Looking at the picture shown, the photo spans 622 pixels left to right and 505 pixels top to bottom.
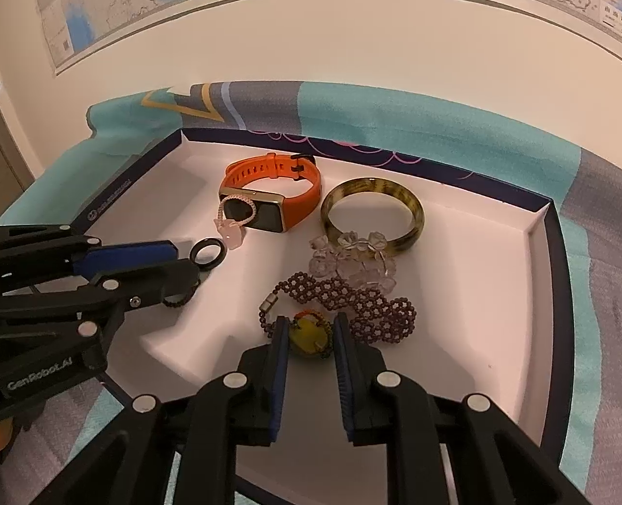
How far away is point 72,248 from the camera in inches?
4.48

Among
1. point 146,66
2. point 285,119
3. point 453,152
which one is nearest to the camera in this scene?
point 453,152

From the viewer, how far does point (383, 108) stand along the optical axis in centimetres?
22.0

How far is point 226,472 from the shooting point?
0.048m

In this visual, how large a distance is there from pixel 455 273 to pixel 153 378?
167mm

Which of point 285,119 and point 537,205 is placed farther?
point 285,119

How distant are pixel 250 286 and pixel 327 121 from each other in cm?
17.1

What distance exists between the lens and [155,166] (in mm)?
224

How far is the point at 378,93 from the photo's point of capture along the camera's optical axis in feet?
0.720

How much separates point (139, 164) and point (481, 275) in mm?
261

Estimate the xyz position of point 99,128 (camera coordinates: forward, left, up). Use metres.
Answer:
(0.390, 0.374, 0.220)

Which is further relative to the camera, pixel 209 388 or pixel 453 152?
pixel 453 152

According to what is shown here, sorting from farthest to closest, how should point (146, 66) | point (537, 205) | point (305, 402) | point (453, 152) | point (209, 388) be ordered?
1. point (146, 66)
2. point (453, 152)
3. point (537, 205)
4. point (305, 402)
5. point (209, 388)

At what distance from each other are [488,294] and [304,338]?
0.099 metres

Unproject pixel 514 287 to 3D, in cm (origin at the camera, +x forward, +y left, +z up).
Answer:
(13.7, -11.4, -2.0)

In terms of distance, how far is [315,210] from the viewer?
18.5 cm

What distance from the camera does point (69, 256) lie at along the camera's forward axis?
113 mm

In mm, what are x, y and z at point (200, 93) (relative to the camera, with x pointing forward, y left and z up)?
(282, 124, 179)

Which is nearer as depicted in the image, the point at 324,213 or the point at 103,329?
the point at 103,329

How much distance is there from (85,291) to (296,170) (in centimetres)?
15.6

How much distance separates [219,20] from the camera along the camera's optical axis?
224 millimetres

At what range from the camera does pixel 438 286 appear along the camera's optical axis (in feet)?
0.470

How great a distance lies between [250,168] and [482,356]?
188 mm
